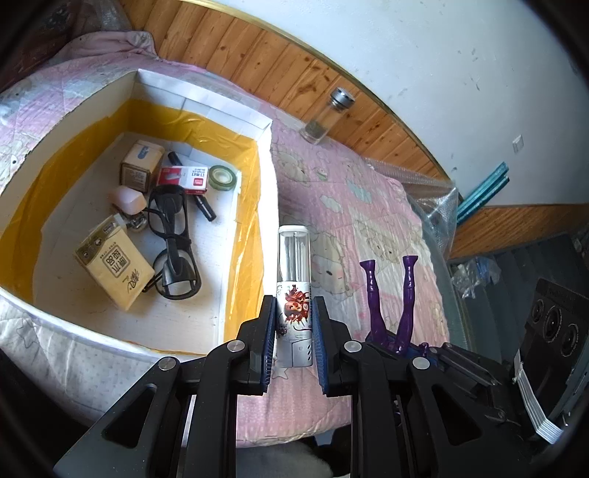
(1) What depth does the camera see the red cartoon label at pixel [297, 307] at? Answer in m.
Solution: 0.116 m or so.
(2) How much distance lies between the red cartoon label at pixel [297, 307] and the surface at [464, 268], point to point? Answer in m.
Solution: It comes to 2.020 m.
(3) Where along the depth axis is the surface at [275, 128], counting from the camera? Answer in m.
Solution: I'd estimate 0.545 m.
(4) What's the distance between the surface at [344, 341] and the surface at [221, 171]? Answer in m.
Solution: It comes to 0.326 m.
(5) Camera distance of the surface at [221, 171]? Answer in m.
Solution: I'd say 0.338 m.
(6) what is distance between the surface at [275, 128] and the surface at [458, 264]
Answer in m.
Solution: approx 1.838 m
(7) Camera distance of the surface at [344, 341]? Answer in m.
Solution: It's roughly 0.083 m from the lens.
